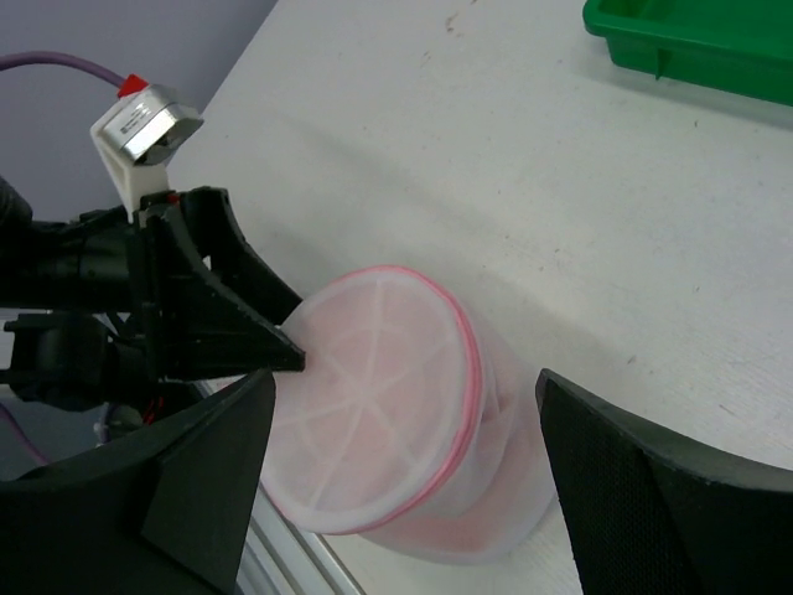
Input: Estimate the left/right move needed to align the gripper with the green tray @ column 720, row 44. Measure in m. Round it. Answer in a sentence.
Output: Taken left-right from the claw, the green tray is located 0.20 meters right.
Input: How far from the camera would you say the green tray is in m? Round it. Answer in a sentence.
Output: Seen from the camera, the green tray lies at a depth of 0.31 meters.
